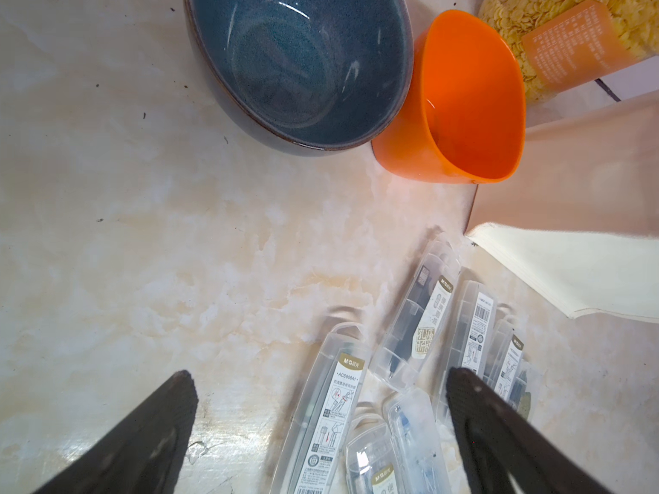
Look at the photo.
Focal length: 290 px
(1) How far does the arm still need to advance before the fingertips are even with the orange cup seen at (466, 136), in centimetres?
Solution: ~21.0 cm
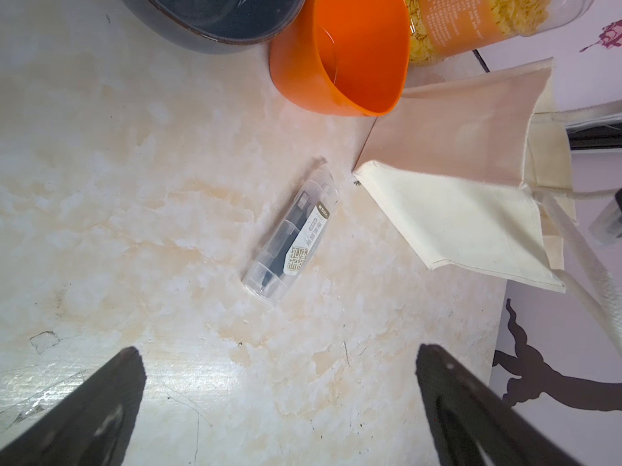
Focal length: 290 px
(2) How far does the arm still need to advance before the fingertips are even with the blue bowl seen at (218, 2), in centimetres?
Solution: ~19.4 cm
